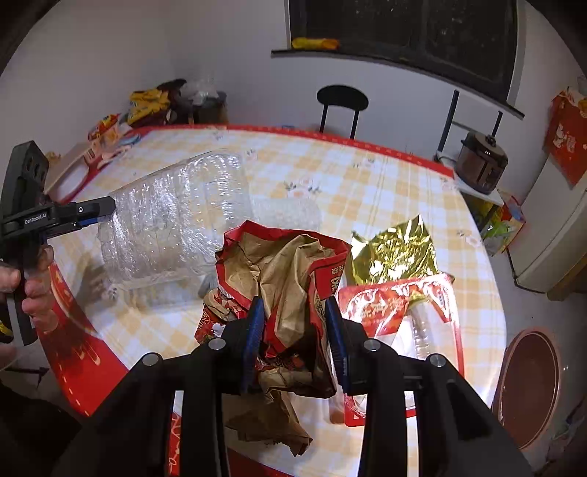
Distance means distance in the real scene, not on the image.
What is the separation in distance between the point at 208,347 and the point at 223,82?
5.100 ft

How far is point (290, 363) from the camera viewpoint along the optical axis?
0.104 metres

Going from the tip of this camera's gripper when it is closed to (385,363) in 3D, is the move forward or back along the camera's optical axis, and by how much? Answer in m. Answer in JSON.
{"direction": "back", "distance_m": 0.065}

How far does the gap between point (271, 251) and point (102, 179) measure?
2.476 feet

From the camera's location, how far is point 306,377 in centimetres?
9.9

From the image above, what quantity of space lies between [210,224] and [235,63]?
138.3cm

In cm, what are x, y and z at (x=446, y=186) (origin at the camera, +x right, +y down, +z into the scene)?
(33.6, -12.7, 39.8)

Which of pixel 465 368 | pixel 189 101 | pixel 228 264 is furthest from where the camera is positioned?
pixel 189 101

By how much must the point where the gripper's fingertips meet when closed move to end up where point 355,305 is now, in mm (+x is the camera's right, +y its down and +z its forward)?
(59, 22, 76)

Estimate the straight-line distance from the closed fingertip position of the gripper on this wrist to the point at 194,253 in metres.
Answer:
0.108

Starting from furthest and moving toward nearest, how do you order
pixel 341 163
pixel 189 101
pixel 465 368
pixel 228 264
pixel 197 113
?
pixel 197 113
pixel 189 101
pixel 341 163
pixel 465 368
pixel 228 264

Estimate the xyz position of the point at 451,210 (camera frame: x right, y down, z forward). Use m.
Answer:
(0.301, -0.063, 0.347)

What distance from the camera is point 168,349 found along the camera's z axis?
23.3 cm

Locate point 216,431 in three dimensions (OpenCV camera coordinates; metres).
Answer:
(-0.019, 0.048, 0.040)

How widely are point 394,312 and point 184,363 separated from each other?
0.189 meters

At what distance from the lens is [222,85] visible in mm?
1146

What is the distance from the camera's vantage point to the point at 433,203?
36.9cm

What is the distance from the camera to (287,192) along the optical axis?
0.399 meters

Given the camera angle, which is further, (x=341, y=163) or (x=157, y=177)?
(x=341, y=163)

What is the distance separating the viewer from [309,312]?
10.9cm

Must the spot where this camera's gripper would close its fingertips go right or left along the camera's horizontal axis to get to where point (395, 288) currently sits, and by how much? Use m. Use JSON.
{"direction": "right", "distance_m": 0.102}

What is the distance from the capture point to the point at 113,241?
0.599 ft

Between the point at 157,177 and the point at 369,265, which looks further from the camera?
the point at 369,265

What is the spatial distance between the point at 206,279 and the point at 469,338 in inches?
13.92

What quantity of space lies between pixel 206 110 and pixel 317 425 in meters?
1.555

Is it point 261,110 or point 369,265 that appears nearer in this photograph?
point 369,265

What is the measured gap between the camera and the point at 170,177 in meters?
0.188
